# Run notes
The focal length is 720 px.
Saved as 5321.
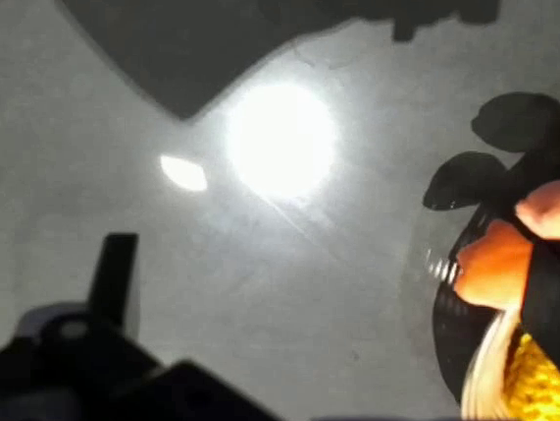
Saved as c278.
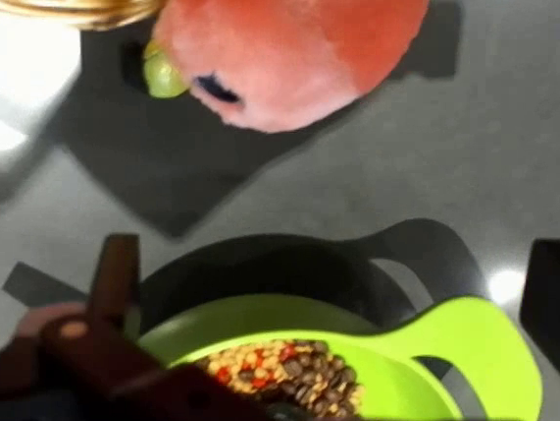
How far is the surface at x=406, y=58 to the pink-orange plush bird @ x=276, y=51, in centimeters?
around 15.2cm
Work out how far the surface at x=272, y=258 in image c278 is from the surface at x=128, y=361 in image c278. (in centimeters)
around 27.0cm
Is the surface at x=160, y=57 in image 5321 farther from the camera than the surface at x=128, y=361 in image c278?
yes
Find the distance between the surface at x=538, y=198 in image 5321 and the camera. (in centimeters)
around 25.5cm
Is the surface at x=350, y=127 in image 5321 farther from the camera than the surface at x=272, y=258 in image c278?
no
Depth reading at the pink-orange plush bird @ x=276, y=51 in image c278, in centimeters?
around 21.9cm
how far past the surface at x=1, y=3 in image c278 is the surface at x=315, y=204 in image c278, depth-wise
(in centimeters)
around 12.0cm
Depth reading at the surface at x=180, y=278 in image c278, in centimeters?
around 36.9cm
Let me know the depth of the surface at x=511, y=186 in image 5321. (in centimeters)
around 33.5cm
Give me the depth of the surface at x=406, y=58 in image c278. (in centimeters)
around 35.5cm
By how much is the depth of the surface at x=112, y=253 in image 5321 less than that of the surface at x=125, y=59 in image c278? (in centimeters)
18.3cm
